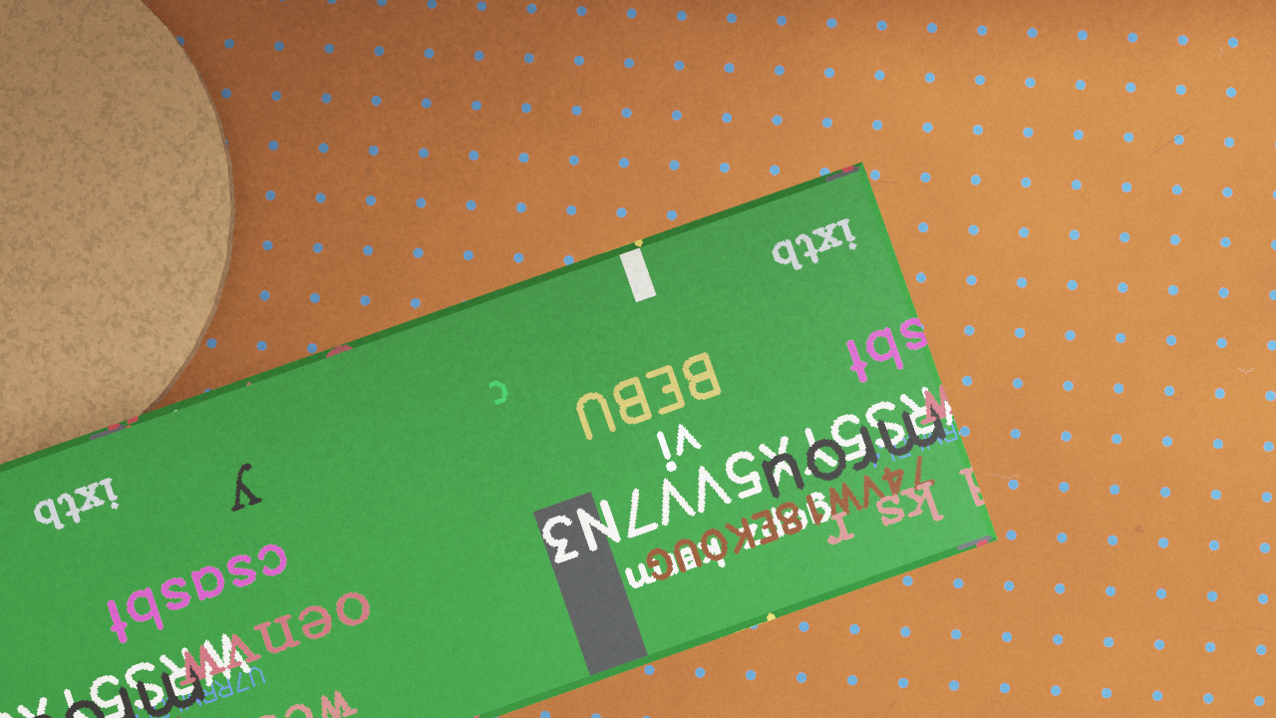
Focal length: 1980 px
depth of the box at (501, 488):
186 millimetres
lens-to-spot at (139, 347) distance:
344 millimetres
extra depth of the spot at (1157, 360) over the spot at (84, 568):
162 millimetres
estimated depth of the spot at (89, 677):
185 millimetres
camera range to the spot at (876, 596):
346 millimetres
